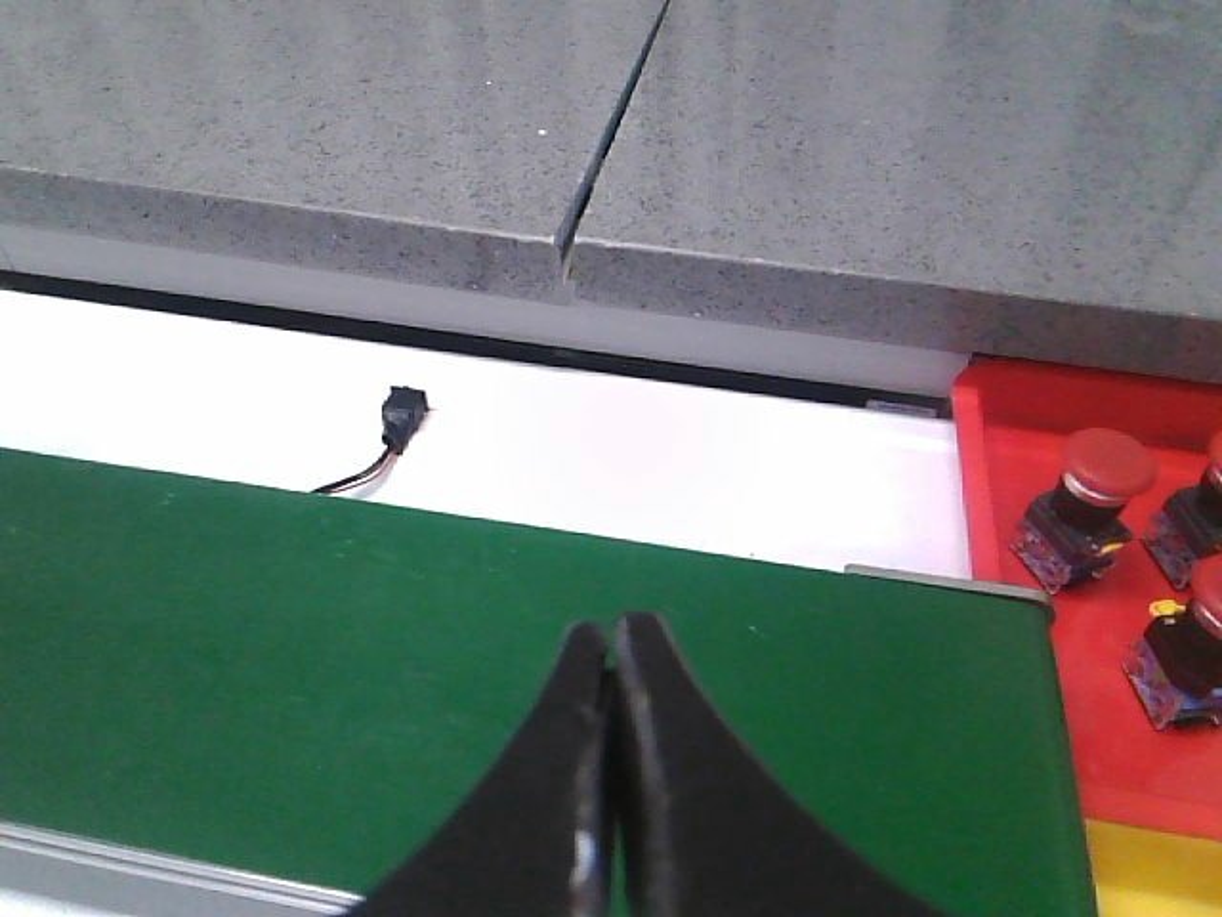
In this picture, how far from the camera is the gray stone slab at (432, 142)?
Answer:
around 55.1 centimeters
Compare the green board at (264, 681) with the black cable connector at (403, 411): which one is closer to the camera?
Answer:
the green board
